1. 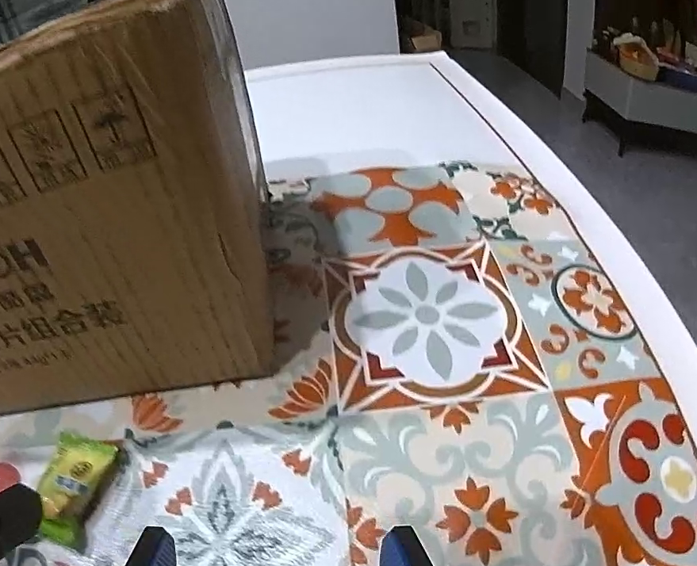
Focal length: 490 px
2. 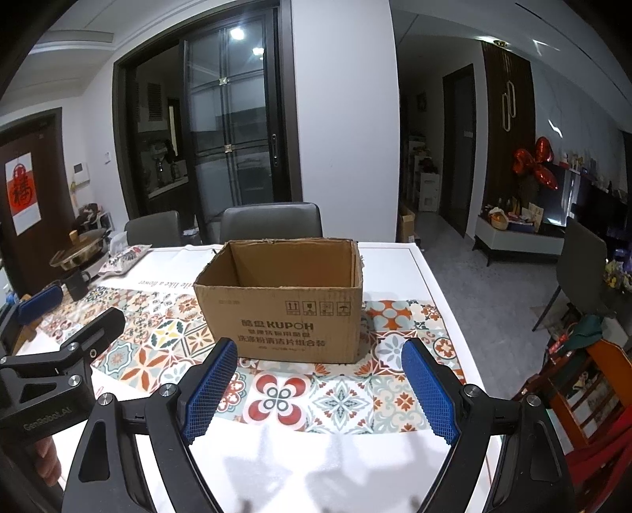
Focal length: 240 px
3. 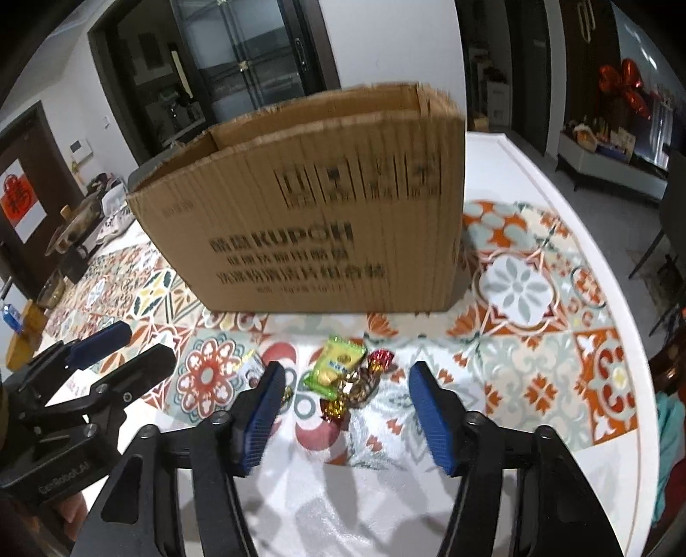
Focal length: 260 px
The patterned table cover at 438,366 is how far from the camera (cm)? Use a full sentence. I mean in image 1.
In camera coordinates, the patterned table cover at 438,366 has a depth of 20.3 cm.

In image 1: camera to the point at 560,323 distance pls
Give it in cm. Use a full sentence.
The point at 560,323 has a depth from the camera of 21.9 cm.

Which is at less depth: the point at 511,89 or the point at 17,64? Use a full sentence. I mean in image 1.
Between the point at 511,89 and the point at 17,64, the one closer to the camera is the point at 17,64.

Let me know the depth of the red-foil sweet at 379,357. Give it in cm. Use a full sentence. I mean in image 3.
The camera sees the red-foil sweet at 379,357 at a depth of 17.8 cm.

